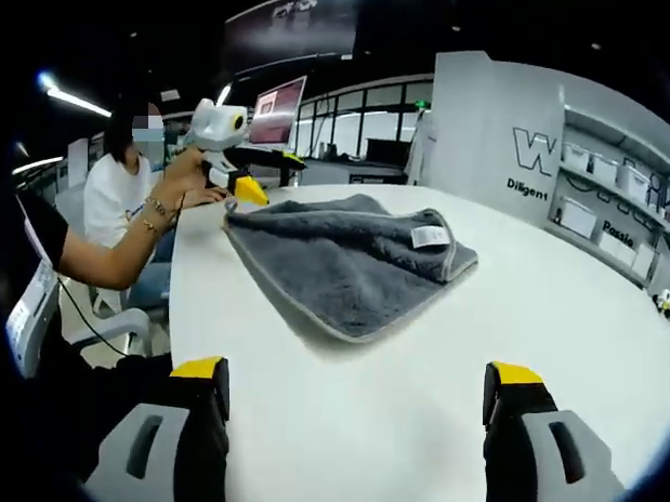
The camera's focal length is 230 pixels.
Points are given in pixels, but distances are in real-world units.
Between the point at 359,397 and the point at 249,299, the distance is fourteen centimetres.
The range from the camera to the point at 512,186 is one hundred ninety-four centimetres.
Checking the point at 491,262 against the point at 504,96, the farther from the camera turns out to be the point at 504,96.
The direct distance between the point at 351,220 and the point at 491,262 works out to twenty-six centimetres.
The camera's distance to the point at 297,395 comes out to thirteen centimetres.
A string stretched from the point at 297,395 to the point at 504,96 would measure three hundred sixteen centimetres.
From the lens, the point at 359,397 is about thirteen centimetres away.
